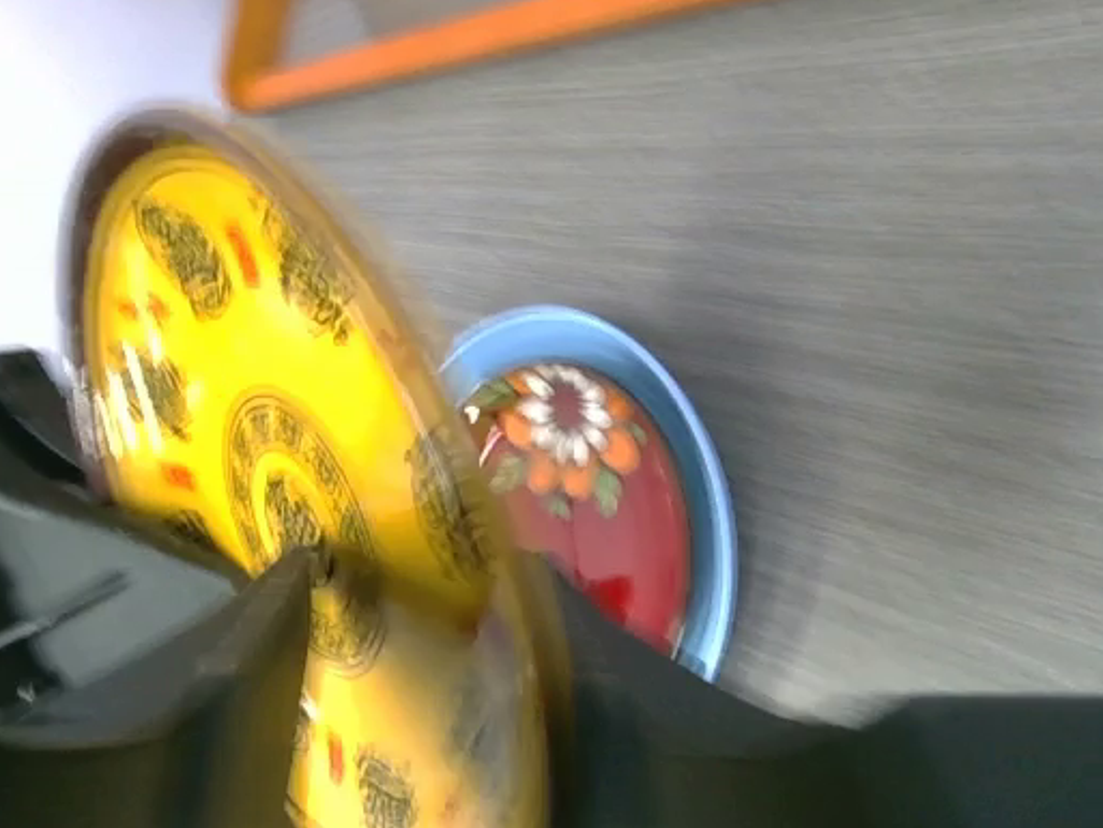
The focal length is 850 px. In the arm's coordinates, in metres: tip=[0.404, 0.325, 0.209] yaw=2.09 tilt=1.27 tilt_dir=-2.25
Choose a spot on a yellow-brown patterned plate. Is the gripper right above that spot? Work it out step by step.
Yellow-brown patterned plate: pixel (263, 411)
Spot straight below the gripper: (415, 567)
Error right in the image ~ -0.012 m
Error up in the image ~ 0.026 m
Image right, in the arm's axes = (cos(yaw), sin(yaw)) = (cos(2.09), sin(2.09)) = (-0.496, 0.868)
Image up, in the arm's axes = (-sin(yaw), cos(yaw)) = (-0.868, -0.496)
Move = error right * image right + error up * image up = -0.012 * (-0.496, 0.868) + 0.026 * (-0.868, -0.496) = (-0.017, -0.023) m
New position = tip + move = (0.404, 0.325) + (-0.017, -0.023) = (0.387, 0.302) m
Distance to move = sqrt((-0.017)**2 + (-0.023)**2) = 0.029 m
Lined up (within 0.02 m)? 0.029 >= 0.02, so no
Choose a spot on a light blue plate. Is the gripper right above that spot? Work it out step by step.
Light blue plate: pixel (529, 336)
Spot straight below the gripper: (415, 567)
Error right in the image ~ -0.113 m (measured in the arm's xy plane; from this camera angle, the point appears right of the landing spot)
Error up in the image ~ 0.117 m
Image right, in the arm's axes = (cos(yaw), sin(yaw)) = (cos(2.09), sin(2.09)) = (-0.496, 0.868)
Image up, in the arm's axes = (-sin(yaw), cos(yaw)) = (-0.868, -0.496)
Move = error right * image right + error up * image up = -0.113 * (-0.496, 0.868) + 0.117 * (-0.868, -0.496) = (-0.046, -0.156) m
New position = tip + move = (0.404, 0.325) + (-0.046, -0.156) = (0.358, 0.169) m
Distance to move = sqrt((-0.046)**2 + (-0.156)**2) = 0.163 m
Lined up (within 0.02 m)? 0.163 >= 0.02, so no
